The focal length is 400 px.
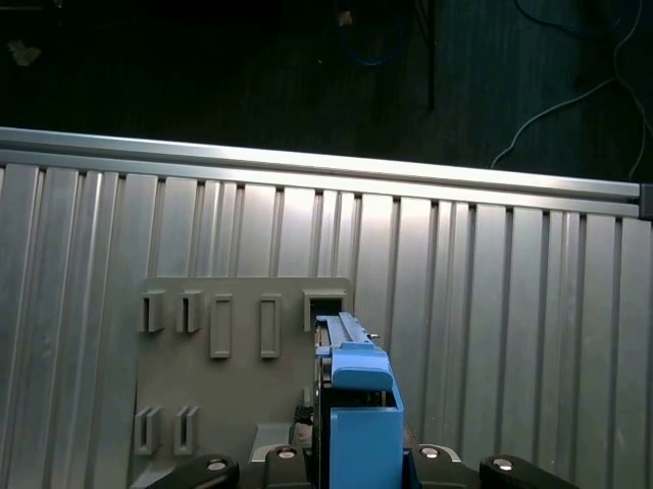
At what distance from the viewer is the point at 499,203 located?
0.416 m

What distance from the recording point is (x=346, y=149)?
47.83 inches

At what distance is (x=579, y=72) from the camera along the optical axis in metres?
1.272

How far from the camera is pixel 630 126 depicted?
4.172 ft

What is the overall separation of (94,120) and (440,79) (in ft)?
3.465

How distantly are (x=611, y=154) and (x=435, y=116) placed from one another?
0.579 metres

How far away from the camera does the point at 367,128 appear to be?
4.010ft

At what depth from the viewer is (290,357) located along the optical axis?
38.9 centimetres

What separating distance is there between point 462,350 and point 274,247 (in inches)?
8.53

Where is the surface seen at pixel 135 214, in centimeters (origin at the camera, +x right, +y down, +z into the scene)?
(-19.1, -3.5, 39.9)

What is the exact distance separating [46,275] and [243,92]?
0.966m

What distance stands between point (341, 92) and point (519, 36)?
0.605 metres

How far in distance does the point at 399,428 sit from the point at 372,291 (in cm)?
29.9

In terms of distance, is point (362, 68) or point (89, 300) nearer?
point (89, 300)

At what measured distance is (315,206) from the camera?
1.341 feet

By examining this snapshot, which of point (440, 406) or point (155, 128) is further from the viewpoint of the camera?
point (155, 128)

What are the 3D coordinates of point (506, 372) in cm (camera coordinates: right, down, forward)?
(18.3, 12.5, 40.8)

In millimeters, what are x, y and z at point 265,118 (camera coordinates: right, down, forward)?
(-184, -395, 1213)

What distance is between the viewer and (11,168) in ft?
1.301

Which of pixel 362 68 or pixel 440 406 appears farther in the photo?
pixel 362 68

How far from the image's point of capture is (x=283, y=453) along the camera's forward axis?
10.9cm
